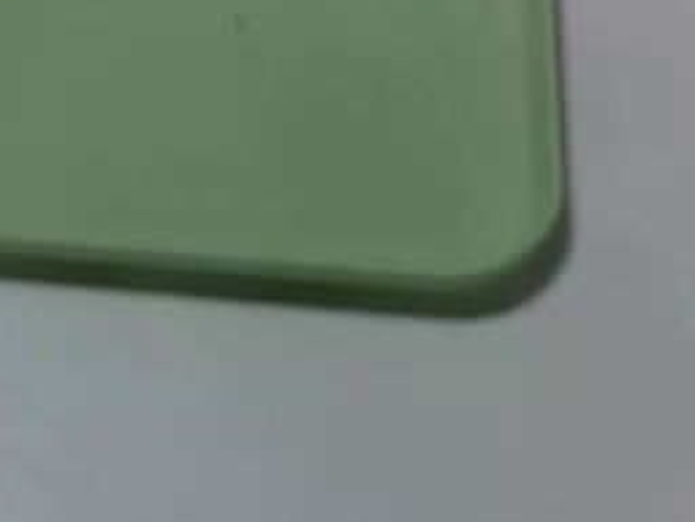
Q1. How far is the surface at (x=536, y=474) from me, looking through this camera?
A1. About 40.5 cm

Q2. Depth estimate for the surface at (x=39, y=36), please.
A2. About 45.6 cm

Q3. How far is the surface at (x=112, y=460) from me, looking through this camera?
A3. About 39.3 cm

